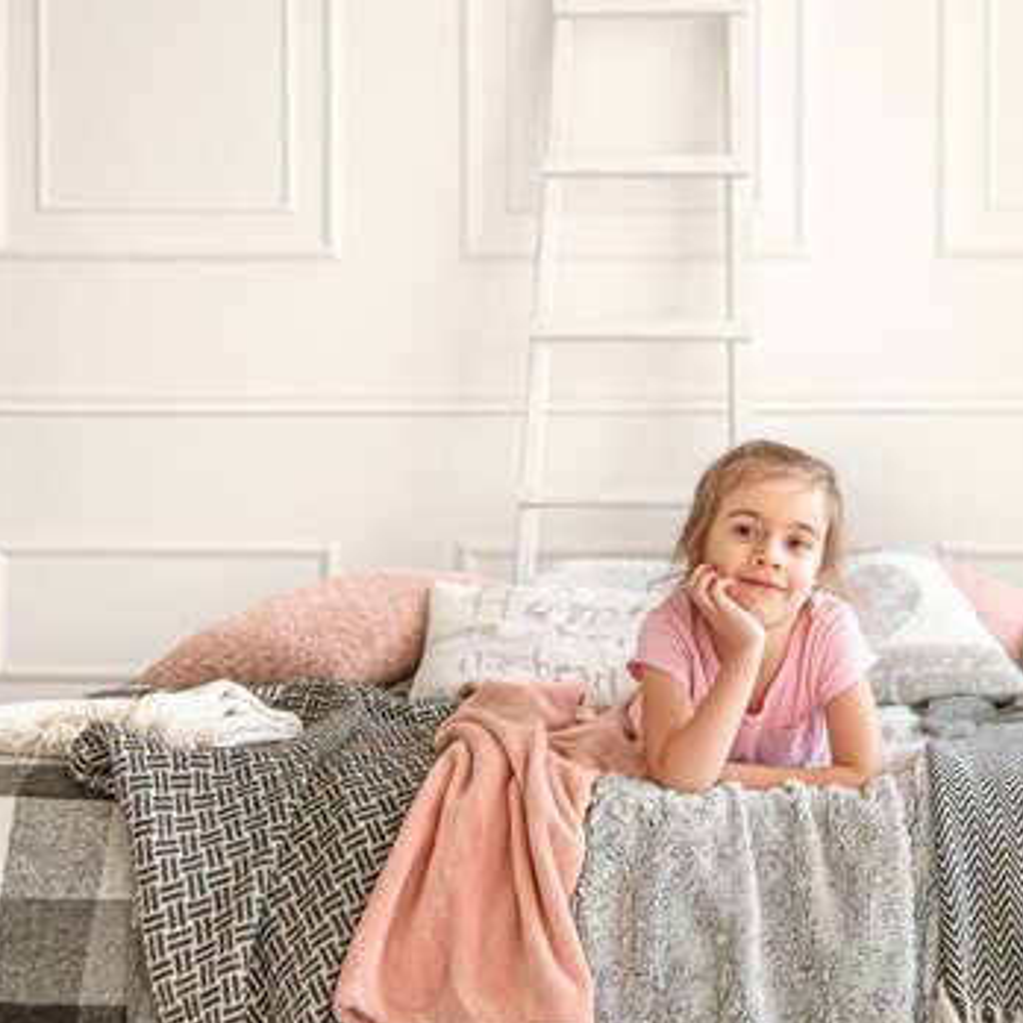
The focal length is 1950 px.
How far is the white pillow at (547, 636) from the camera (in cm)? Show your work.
Edge pixels: (425, 637), (636, 648)
Physical size ≈ 31.1 cm
Size in the image = sqrt((636 - 425)^2 + (648 - 637)^2) = 211 px
Depth = focal length * physical size / size in the image = 1950 * 31.1 / 211 = 287.4 cm
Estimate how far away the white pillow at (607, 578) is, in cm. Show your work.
Edge pixels: (534, 578), (680, 578)
Physical size ≈ 24.1 cm
Size in the image = 680 - 534 = 146 px
Depth = focal length * physical size / size in the image = 1950 * 24.1 / 146 = 321.9 cm
